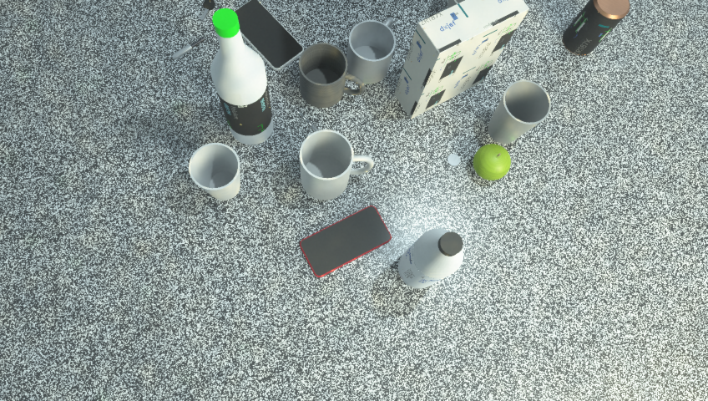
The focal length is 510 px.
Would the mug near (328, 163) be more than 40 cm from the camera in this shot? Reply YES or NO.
YES.

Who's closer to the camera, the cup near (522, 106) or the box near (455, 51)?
The box.

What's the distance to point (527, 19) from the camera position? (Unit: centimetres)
~101.2 cm.

